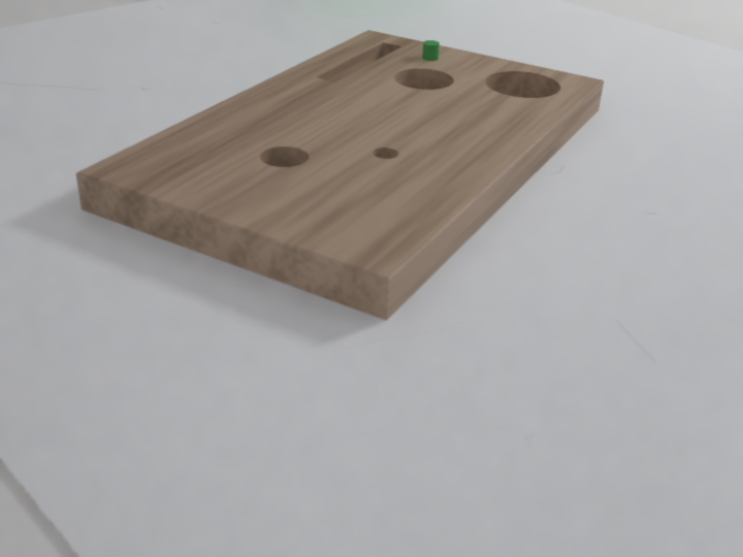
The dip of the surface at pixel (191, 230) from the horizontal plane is 90°.
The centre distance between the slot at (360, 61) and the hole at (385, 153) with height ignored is 8 centimetres.
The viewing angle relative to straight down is 57°.
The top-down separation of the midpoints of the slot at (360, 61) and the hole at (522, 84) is 6 centimetres.
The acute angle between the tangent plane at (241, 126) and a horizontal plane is 0°.
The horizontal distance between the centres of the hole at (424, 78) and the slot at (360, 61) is 3 centimetres.
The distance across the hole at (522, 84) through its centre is 3 centimetres.
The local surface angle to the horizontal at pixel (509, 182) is 90°.
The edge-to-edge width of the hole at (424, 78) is 2 centimetres.
